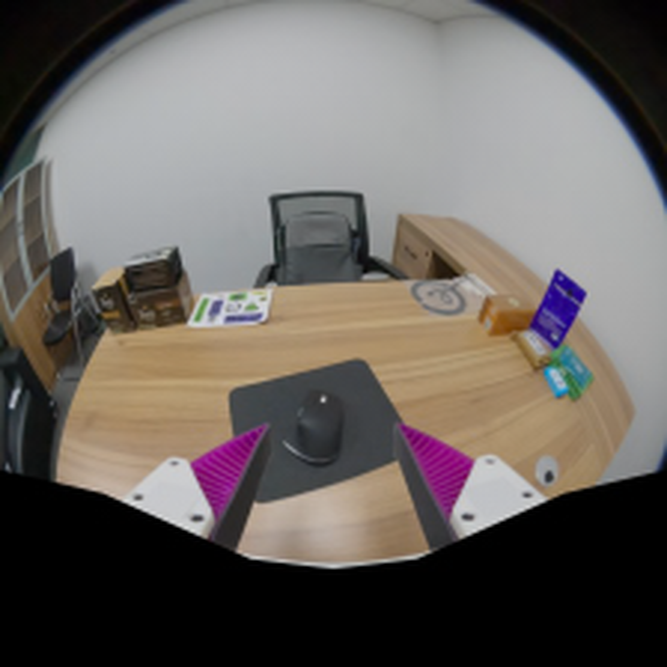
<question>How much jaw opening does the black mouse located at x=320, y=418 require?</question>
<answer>around 6.1 cm</answer>
